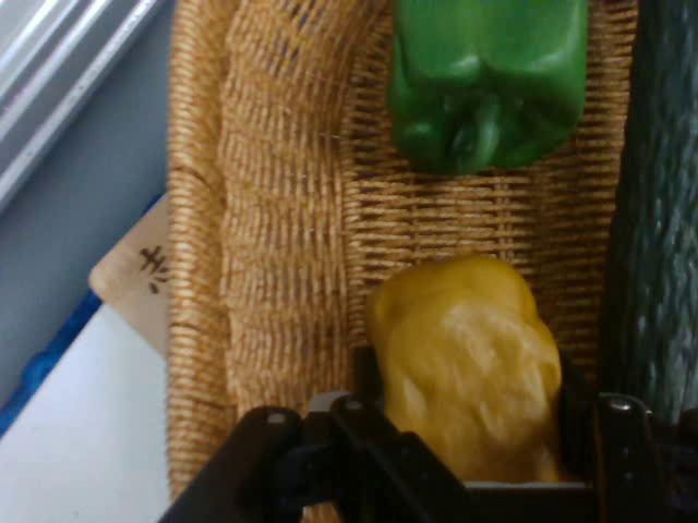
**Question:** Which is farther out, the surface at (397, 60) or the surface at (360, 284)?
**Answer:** The surface at (360, 284), by depth.

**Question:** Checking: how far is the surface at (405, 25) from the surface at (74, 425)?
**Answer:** The distance is about 0.186 m.

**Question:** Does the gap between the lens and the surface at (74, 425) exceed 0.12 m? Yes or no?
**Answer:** yes

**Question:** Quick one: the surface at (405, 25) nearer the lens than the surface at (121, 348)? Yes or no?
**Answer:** yes

